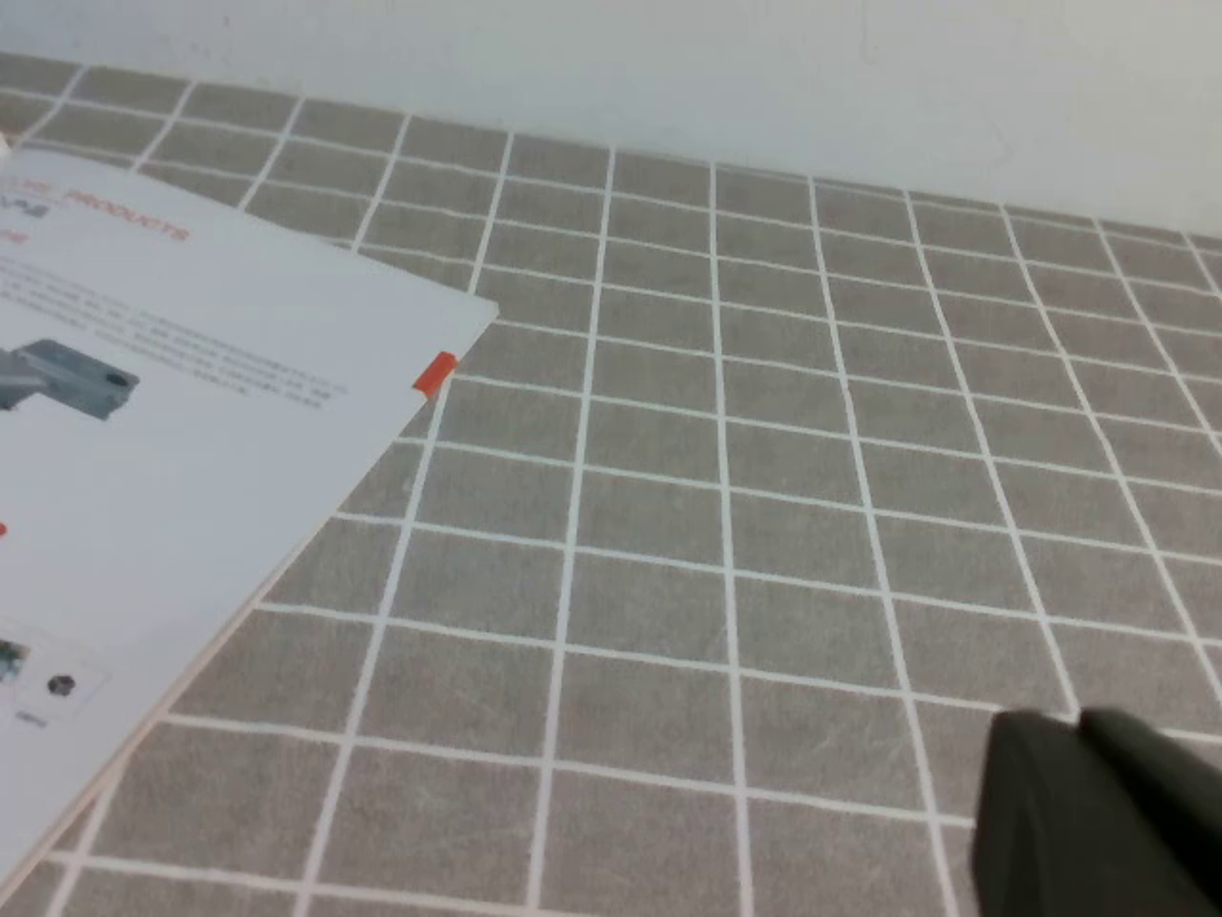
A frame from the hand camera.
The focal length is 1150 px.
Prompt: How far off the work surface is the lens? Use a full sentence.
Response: The lens's height over the work surface is 9.2in.

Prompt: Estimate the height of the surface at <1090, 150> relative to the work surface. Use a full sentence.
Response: Measured up from the work surface, the surface at <1090, 150> is at 1.3in.

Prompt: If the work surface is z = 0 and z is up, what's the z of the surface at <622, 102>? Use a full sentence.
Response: Measured up from the work surface, the surface at <622, 102> is at 0.8in.

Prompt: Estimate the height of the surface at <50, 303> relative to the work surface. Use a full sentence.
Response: Relative to the work surface, the height of the surface at <50, 303> is 0.0in.

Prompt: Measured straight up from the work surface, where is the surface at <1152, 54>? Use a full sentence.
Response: Measured up from the work surface, the surface at <1152, 54> is at 3.2in.

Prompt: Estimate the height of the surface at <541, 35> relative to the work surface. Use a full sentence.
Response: Measured up from the work surface, the surface at <541, 35> is at 1.8in.

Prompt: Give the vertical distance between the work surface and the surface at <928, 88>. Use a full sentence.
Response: Measured up from the work surface, the surface at <928, 88> is at 2.0in.

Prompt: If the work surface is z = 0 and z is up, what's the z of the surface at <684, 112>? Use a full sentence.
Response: Relative to the work surface, the height of the surface at <684, 112> is 0.8in.

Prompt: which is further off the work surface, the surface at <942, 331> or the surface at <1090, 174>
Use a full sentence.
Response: Of the surface at <942, 331> and the surface at <1090, 174>, the surface at <1090, 174> is higher.

